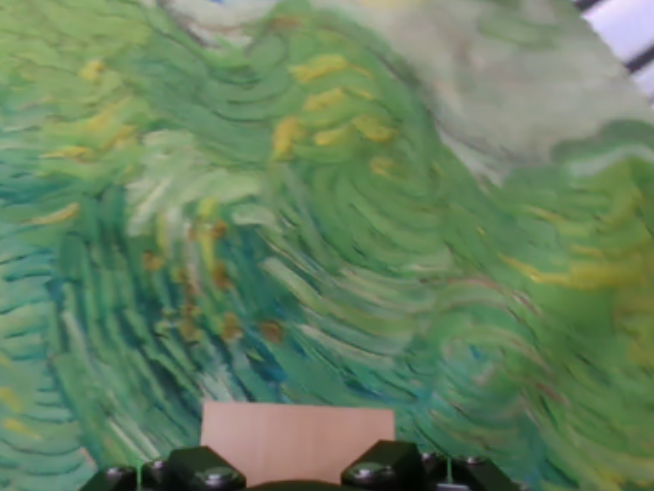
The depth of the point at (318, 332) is 38.9 centimeters.
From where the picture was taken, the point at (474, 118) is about 39.0 centimeters away.
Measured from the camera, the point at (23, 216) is 39.6 centimeters away.
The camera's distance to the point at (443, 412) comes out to 38.2 centimeters.
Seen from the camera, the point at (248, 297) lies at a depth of 39.0 centimeters.
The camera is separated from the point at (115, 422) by 39.0 centimeters.
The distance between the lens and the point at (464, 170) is 38.9 centimeters.
